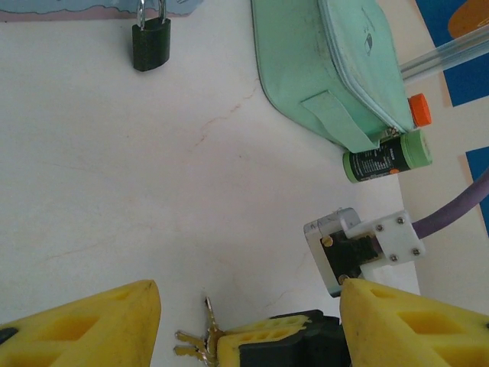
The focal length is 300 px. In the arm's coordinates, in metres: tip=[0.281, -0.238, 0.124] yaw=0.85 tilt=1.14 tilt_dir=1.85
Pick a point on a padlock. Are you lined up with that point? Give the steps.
Padlock: pixel (150, 34)
Spot straight below the gripper: (98, 300)
Gap right in the image: about -0.012 m, ignoring height (the point only appears right of the landing spot because of the viewpoint)
Gap up in the image: about 0.160 m
Image right, in the arm's axes = (cos(yaw), sin(yaw)) = (cos(0.85), sin(0.85)) = (0.660, 0.751)
Image up, in the arm's axes = (-sin(yaw), cos(yaw)) = (-0.751, 0.660)
Move = gap right * image right + gap up * image up = -0.012 * (0.660, 0.751) + 0.160 * (-0.751, 0.660) = (-0.128, 0.097) m
Target = tip + move = (0.281, -0.238) + (-0.128, 0.097) = (0.153, -0.141) m
Distance to move = sqrt((-0.128)^2 + 0.097^2) = 0.161 m
Lined up (within 0.02 m)? 0.161 >= 0.02, so no
